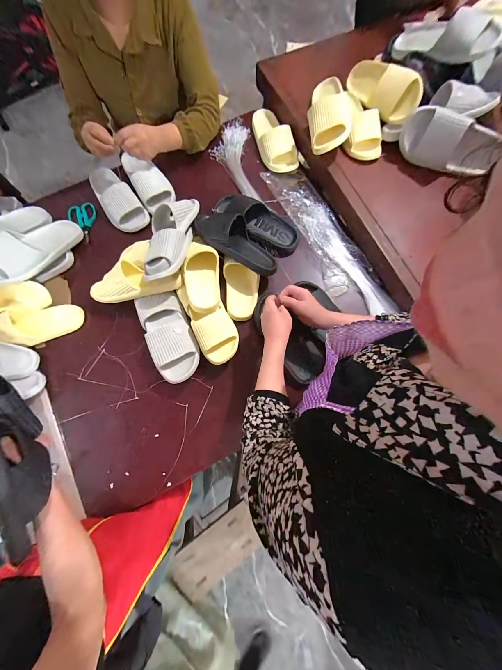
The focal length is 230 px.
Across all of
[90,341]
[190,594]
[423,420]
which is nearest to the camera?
[423,420]

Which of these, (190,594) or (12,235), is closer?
(12,235)

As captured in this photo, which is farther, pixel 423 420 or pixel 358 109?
pixel 358 109

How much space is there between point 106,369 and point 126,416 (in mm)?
142

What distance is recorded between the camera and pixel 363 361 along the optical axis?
30.1 centimetres

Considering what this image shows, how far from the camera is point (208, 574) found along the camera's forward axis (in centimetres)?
80.7

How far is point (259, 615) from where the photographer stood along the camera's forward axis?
1.142 m

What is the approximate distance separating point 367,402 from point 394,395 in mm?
22

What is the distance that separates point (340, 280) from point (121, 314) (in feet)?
2.076

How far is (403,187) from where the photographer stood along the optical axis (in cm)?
66.1

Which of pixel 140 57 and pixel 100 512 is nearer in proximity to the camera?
pixel 100 512

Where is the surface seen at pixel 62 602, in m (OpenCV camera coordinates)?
(-0.262, 0.372, 0.319)

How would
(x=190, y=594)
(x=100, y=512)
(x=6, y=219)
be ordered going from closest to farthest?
(x=100, y=512) < (x=6, y=219) < (x=190, y=594)

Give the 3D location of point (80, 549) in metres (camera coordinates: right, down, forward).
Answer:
(-0.271, 0.339, 0.364)

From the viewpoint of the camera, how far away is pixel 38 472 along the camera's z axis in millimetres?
325

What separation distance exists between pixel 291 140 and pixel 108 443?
3.366 ft

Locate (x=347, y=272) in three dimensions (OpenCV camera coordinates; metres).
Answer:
(0.282, -0.181, 0.670)

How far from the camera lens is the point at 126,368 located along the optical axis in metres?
0.630

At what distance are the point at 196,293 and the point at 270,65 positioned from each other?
798 millimetres

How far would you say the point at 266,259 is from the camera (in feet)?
2.104

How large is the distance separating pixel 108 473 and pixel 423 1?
5.646ft

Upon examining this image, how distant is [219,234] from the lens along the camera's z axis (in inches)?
24.24

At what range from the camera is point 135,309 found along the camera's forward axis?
632 millimetres
